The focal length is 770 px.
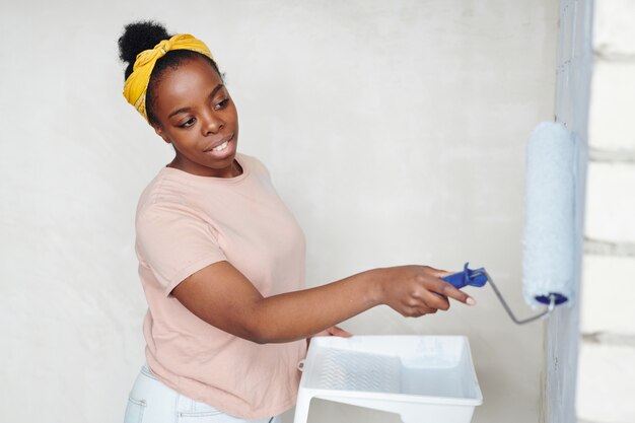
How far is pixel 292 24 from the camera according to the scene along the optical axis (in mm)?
2088

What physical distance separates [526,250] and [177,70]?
0.79 metres

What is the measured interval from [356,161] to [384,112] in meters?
0.15

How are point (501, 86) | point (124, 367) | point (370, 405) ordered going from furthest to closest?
point (124, 367), point (501, 86), point (370, 405)

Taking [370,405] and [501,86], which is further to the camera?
[501,86]

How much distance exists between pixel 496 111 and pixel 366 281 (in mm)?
1004

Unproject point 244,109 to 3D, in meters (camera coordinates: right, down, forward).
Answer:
(-0.20, -0.28, 2.13)

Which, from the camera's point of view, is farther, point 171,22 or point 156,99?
point 171,22

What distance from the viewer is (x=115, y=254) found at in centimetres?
230

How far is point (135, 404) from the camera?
151 cm

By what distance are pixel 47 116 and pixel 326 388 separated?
1345 mm

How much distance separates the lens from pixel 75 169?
89.8 inches

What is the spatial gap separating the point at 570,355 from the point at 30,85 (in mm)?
1870

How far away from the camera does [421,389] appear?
1521 millimetres

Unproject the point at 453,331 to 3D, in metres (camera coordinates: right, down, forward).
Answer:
(0.37, 0.33, 2.09)

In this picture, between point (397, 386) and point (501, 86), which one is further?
point (501, 86)

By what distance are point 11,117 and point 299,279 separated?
1.20 metres

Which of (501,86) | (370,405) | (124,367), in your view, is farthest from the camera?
(124,367)

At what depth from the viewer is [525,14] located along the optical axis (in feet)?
6.33

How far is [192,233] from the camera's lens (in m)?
1.29

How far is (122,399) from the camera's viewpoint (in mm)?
2379

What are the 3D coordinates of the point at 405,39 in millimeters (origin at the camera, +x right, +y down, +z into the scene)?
(231, -454, 2018)

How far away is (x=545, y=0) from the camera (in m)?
1.92
